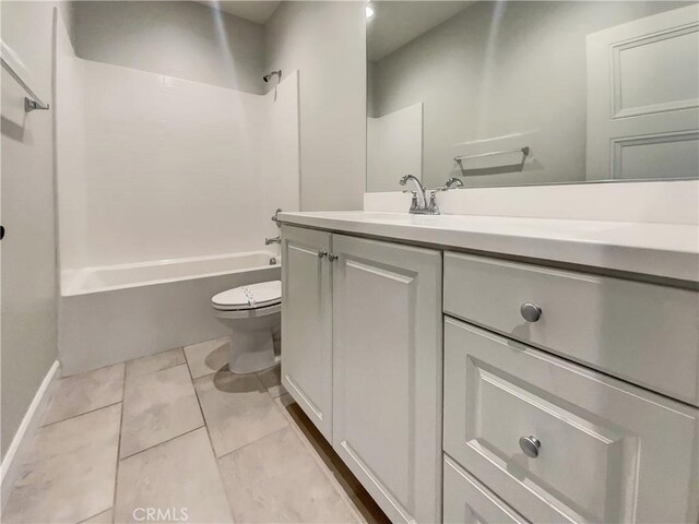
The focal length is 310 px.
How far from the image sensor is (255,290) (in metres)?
1.85

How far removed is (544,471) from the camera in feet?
1.65

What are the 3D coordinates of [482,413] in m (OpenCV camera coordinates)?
(0.25, 0.28, 0.59)

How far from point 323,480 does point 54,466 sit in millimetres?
970

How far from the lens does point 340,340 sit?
1.00 meters

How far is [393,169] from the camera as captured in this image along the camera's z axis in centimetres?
168

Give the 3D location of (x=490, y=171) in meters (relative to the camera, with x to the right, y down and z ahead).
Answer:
(0.54, -0.34, 1.20)

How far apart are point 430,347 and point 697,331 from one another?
1.33 feet

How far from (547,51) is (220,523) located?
1.82 m

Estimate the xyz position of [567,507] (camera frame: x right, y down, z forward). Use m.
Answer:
(0.34, 0.38, 0.49)

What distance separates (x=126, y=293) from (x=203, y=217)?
105cm

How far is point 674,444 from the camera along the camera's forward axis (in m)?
0.38

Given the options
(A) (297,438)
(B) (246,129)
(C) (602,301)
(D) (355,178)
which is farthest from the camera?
(B) (246,129)

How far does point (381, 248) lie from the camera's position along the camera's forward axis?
814mm

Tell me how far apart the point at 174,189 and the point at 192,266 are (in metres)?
0.66

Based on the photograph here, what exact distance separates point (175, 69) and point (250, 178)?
100 centimetres

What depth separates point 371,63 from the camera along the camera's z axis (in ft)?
5.72

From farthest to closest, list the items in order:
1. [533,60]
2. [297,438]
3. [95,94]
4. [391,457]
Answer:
[95,94] > [297,438] > [533,60] > [391,457]

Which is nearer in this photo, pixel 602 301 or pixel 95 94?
pixel 602 301

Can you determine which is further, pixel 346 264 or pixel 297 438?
pixel 297 438

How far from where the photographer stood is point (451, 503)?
2.18ft

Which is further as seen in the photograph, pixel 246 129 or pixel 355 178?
pixel 246 129

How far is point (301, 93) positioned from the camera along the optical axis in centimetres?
228
